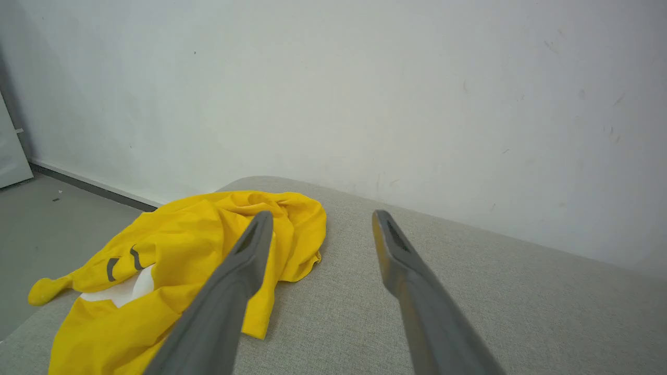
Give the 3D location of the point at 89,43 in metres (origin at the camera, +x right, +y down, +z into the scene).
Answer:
(-0.761, -0.436, 0.766)

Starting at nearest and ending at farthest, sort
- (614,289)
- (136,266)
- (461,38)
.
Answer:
(136,266) < (614,289) < (461,38)

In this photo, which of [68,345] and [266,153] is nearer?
[68,345]

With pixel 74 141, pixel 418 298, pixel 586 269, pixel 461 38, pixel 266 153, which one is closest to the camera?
pixel 418 298

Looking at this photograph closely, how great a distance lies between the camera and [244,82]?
65.5 cm

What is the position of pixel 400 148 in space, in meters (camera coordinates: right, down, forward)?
(0.158, -0.078, 0.600)

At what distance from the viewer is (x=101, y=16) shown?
2.331 feet

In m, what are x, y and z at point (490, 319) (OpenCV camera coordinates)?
(0.169, 0.147, 0.271)

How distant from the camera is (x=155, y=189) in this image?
0.951m

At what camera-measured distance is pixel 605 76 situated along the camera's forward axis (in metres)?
0.427

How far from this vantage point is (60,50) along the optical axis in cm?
82.1

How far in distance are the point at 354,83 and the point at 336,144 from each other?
5.99 inches

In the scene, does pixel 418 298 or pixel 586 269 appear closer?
pixel 418 298

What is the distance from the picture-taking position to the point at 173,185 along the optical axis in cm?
90.6

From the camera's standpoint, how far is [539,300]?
30.5 cm

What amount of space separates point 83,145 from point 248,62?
87.8 centimetres

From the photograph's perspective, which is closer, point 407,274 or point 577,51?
point 407,274

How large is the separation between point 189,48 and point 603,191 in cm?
101.1

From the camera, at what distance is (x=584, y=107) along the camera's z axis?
456 mm

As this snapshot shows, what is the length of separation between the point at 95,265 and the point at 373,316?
28.2cm

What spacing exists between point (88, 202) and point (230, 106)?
36.07 inches

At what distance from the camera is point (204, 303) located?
6.6 centimetres

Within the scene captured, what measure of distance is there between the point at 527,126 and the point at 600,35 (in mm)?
182
